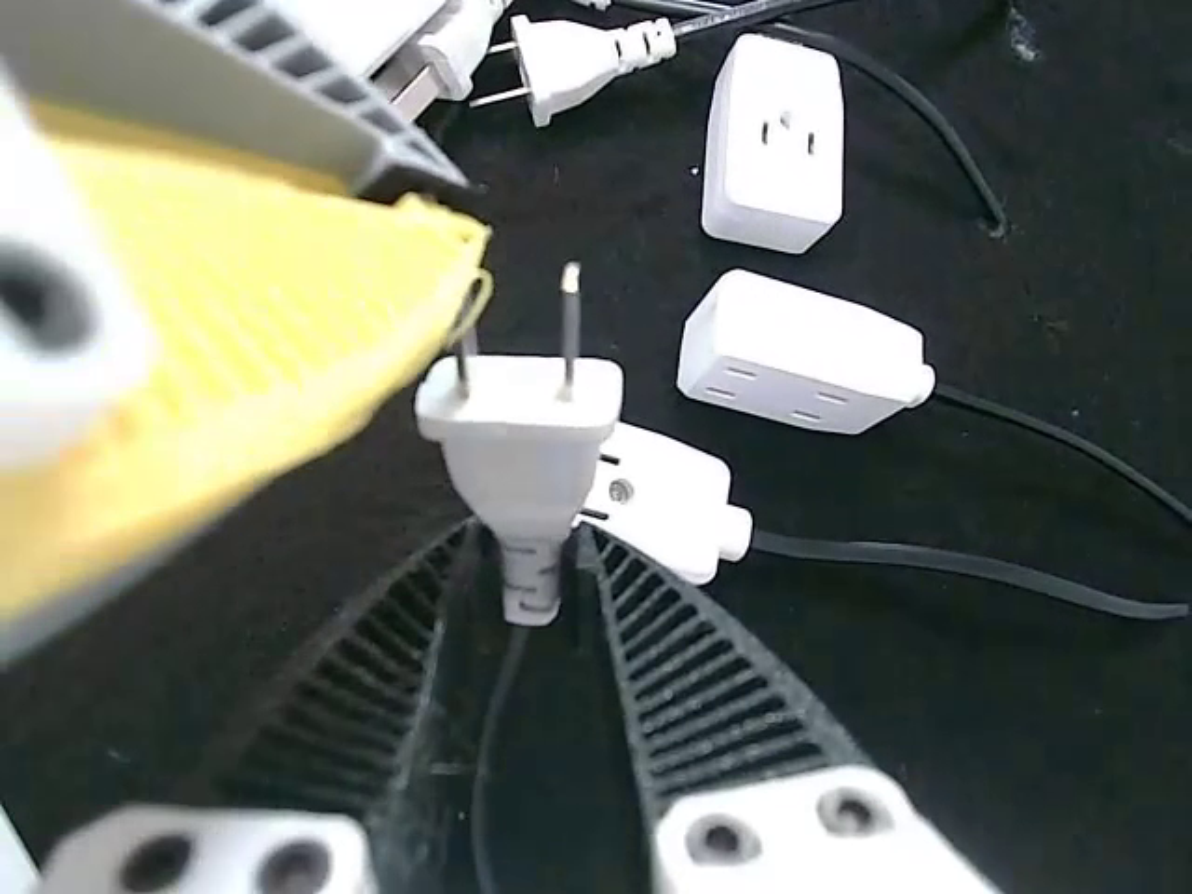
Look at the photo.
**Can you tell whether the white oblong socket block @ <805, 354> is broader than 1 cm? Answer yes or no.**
Yes.

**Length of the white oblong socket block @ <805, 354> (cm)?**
5.7 cm.

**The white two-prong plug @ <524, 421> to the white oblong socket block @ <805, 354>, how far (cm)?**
9.3 cm.

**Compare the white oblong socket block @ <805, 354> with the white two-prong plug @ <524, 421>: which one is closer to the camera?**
The white two-prong plug.

